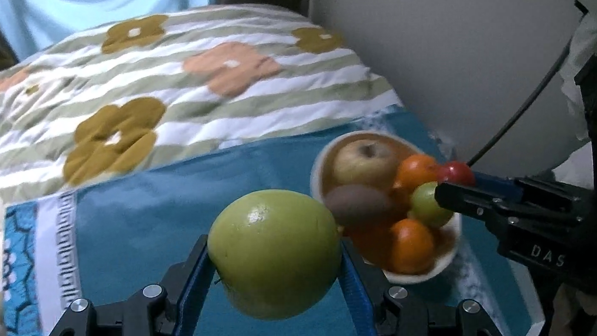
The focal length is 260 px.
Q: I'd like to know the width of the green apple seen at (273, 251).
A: 49 mm
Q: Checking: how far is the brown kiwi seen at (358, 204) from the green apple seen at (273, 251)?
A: Best guess: 157 mm.
